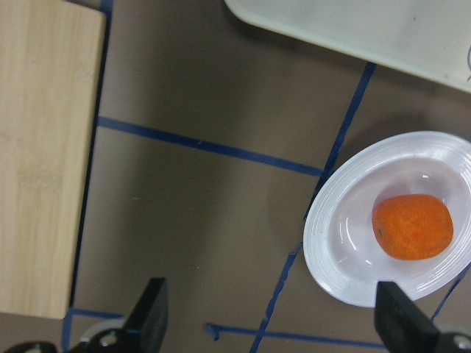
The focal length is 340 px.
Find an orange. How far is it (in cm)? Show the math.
Location: (413, 224)
Endpoints: (409, 195), (415, 259)
Apparent size = sqrt((415 - 409)^2 + (259 - 195)^2) = 64 px
Physical size: about 7.3 cm
Depth = focal length * physical size / apparent size = 340 * 7.3 / 64 = 38.8 cm
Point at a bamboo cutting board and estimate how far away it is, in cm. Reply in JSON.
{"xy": [51, 38], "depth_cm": 32.5}
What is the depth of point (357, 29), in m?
0.34
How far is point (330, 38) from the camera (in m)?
0.34
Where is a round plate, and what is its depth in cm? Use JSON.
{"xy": [422, 162], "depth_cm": 40.2}
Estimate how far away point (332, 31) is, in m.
0.34
